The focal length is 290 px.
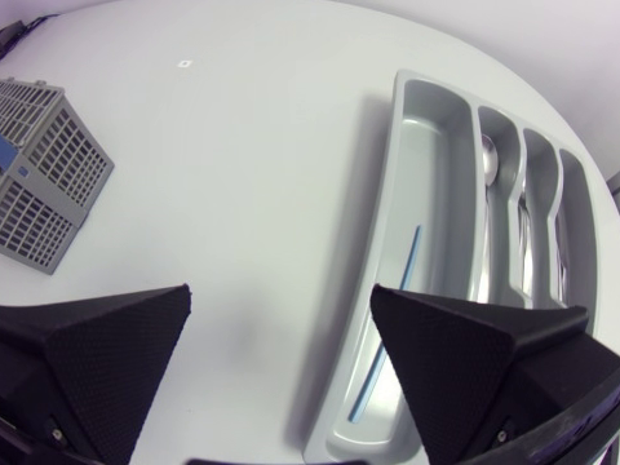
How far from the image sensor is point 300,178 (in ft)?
0.885

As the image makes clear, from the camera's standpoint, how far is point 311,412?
0.198 m

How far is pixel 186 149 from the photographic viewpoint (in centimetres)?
27.4

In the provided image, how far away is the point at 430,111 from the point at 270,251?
0.748ft

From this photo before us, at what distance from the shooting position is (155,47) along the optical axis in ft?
1.127

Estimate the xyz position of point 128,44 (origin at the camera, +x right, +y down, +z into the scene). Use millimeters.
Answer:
(-300, -317, 349)

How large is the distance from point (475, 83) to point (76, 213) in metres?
0.545

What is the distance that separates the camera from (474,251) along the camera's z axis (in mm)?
200

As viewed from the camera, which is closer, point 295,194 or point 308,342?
point 308,342

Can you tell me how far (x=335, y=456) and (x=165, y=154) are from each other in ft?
1.022

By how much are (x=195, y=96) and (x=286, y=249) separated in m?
0.218

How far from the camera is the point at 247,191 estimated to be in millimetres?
261

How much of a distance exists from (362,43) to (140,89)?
0.321 metres

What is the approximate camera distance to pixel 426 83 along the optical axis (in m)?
0.257

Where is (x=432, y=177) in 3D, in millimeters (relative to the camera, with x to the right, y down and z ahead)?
(126, -55, 280)

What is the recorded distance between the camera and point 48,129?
155 mm

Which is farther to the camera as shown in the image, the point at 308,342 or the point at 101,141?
the point at 101,141

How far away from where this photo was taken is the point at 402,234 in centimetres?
25.5

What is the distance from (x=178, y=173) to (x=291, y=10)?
354 mm

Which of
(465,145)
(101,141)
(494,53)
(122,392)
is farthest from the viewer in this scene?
(494,53)

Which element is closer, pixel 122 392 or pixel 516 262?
pixel 122 392

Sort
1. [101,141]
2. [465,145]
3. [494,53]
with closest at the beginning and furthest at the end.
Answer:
[465,145] < [101,141] < [494,53]

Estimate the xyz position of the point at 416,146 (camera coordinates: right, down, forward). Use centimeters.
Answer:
(11.6, -9.1, 29.3)
